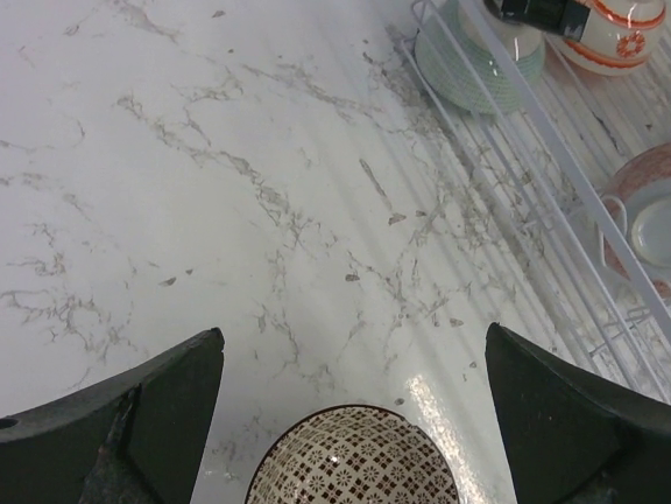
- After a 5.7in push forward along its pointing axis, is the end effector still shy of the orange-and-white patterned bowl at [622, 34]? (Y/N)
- Y.
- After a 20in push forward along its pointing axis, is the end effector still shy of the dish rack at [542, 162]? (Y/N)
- N.
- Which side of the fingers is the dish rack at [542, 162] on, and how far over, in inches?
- About 6.6in to the right, I think.
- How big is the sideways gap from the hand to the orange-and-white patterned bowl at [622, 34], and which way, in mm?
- It's 231mm to the right.
